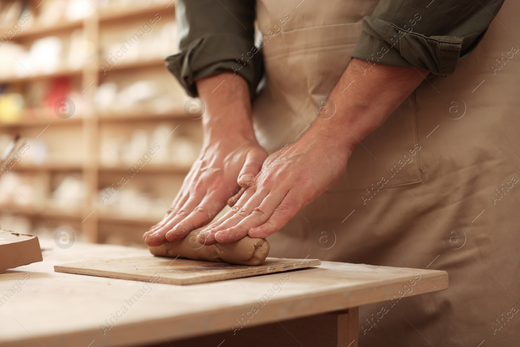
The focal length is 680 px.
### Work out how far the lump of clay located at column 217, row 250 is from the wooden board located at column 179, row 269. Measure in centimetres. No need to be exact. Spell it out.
Six centimetres

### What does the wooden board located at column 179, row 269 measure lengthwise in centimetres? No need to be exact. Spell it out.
Thirty centimetres

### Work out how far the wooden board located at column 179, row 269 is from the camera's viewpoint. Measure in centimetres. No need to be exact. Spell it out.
Seventy-eight centimetres

